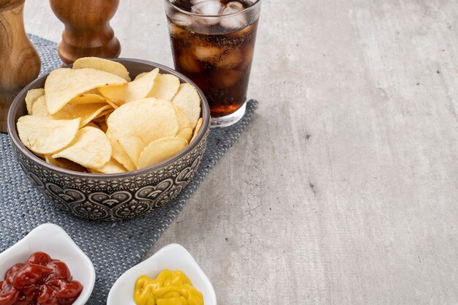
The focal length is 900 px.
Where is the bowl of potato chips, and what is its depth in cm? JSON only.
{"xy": [110, 136], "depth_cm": 70.2}
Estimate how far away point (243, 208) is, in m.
0.763
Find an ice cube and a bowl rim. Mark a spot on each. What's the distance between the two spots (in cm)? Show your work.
Ice cube: at (234, 21), depth ≈ 76.3 cm
Bowl rim: at (120, 175), depth ≈ 67.1 cm
Difference across the image ≈ 15.4 cm
Depth difference = 76.3 − 67.1 = 9.2 cm
Straight-line distance = √(difference across the image² + depth difference²) = √(15.4² + 9.2²) = 17.9 cm
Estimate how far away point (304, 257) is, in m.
0.726
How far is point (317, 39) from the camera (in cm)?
98.8
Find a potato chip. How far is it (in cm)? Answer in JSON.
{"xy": [74, 85], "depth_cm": 72.9}
